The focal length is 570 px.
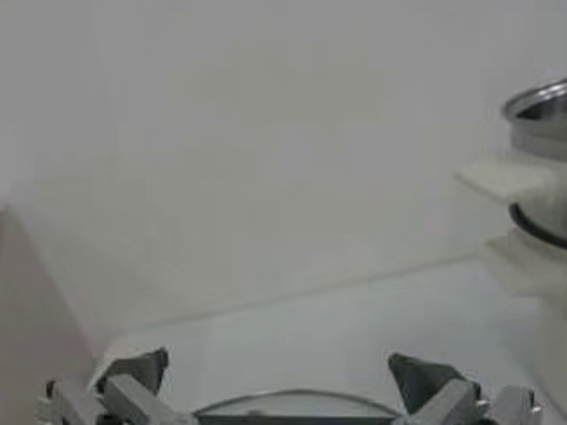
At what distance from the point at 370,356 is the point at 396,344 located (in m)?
0.030

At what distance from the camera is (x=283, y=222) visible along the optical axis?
26.77 inches

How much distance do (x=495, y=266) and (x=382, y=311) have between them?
24.6 centimetres

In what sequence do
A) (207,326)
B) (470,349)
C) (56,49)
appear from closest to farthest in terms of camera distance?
(470,349), (56,49), (207,326)

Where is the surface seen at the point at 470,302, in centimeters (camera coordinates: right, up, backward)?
(19.4, -9.4, -60.1)

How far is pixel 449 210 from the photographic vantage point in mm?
682

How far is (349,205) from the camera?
677 mm

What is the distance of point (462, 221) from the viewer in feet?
2.251

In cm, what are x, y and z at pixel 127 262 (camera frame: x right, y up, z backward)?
(-19.1, -6.2, -68.8)

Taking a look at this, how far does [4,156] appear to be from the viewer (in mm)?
650

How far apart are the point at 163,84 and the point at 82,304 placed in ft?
0.955

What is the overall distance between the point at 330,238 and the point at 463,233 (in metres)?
0.160

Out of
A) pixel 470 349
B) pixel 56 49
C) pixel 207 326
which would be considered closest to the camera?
pixel 470 349

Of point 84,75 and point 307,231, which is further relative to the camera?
point 307,231

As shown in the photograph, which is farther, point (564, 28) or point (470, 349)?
point (564, 28)

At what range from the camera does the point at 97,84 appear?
2.072 ft

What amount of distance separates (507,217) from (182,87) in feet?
1.337

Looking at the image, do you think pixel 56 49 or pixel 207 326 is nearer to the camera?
pixel 56 49

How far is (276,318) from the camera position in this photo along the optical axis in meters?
0.658

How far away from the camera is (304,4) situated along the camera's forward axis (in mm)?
616

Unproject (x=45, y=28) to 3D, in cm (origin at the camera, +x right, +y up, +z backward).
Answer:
(-26.1, 20.1, -61.5)

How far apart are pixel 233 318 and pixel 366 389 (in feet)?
0.754

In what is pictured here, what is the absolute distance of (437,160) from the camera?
66.6 cm
